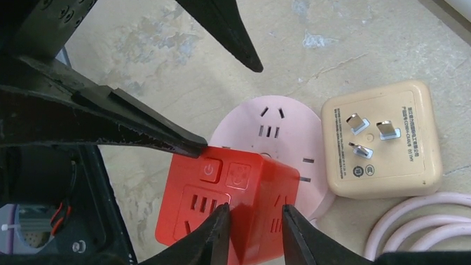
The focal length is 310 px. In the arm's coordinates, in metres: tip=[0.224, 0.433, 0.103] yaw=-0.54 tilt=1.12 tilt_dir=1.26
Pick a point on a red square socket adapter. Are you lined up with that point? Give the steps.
Red square socket adapter: at (235, 177)
Going straight down, the gripper lands at: (257, 211)
Gap right in the image ≈ -0.011 m
Gap up in the image ≈ 0.018 m
Image right, in the arm's axes = (cos(yaw), sin(yaw)) = (cos(-0.54), sin(-0.54)) = (0.858, -0.514)
Image up, in the arm's axes = (-sin(yaw), cos(yaw)) = (0.514, 0.858)
Move = gap right · image right + gap up · image up = -0.011 · (0.858, -0.514) + 0.018 · (0.514, 0.858) = (0.000, 0.021) m
Goal = tip + move = (0.224, 0.433) + (0.000, 0.021) = (0.224, 0.454) m
Length of the move = √(0.000² + 0.021²) = 0.021 m
Lined up (within 0.02 m)? 0.021 ≥ 0.02, so no
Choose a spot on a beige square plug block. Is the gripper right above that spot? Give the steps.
Beige square plug block: at (387, 169)
Going straight down, the gripper lands at: (257, 211)
Gap right in the image ≈ 0.060 m
Gap up in the image ≈ 0.021 m
Image right, in the arm's axes = (cos(yaw), sin(yaw)) = (cos(-0.54), sin(-0.54)) = (0.858, -0.514)
Image up, in the arm's axes = (-sin(yaw), cos(yaw)) = (0.514, 0.858)
Move = gap right · image right + gap up · image up = 0.060 · (0.858, -0.514) + 0.021 · (0.514, 0.858) = (0.062, -0.013) m
Goal = tip + move = (0.224, 0.433) + (0.062, -0.013) = (0.286, 0.420) m
Length of the move = √(0.062² + (-0.013)²) = 0.063 m
Lined up (within 0.02 m)? 0.063 ≥ 0.02, so no
